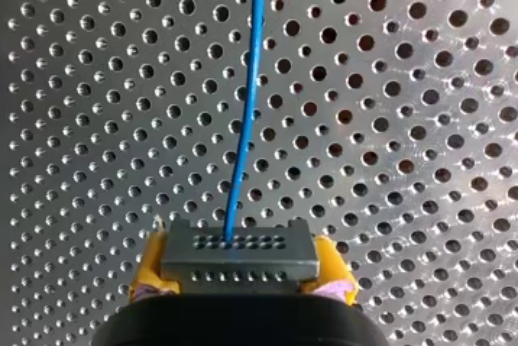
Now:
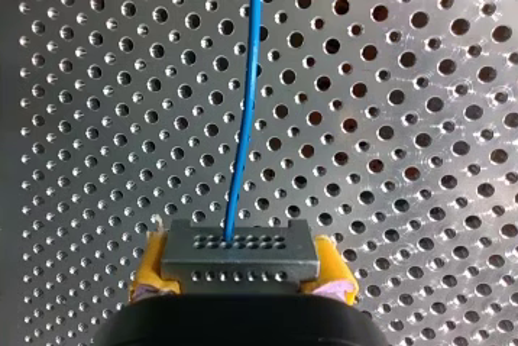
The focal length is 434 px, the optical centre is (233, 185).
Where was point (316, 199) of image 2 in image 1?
[309, 190]
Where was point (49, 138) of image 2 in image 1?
[39, 124]
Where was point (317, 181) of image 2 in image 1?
[311, 173]
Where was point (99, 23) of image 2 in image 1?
[90, 7]
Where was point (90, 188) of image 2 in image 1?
[80, 177]
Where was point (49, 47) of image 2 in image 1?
[39, 30]
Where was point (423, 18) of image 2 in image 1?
[421, 8]
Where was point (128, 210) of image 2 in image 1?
[118, 199]
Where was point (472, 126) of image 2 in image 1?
[467, 120]
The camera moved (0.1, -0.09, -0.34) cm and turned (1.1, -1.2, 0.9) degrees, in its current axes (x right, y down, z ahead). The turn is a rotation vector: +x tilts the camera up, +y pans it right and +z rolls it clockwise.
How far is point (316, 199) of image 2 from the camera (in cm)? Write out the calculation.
In image 1: (309, 190)
Lens distortion: small
Corrected for the turn = (309, 190) rotated by (-1.1, 1.2, -0.9) degrees = (319, 197)
Shift in x = 319 - 316 = 3 px, too small to triangulate
Estimated depth: about 27.4 cm
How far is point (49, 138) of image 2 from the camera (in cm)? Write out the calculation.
In image 1: (39, 124)
Lens distortion: small
Corrected for the turn = (39, 124) rotated by (-1.1, 1.2, -0.9) degrees = (49, 136)
Shift in y = 136 - 138 = -2 px, too small to triangulate
Estimated depth: about 30.1 cm
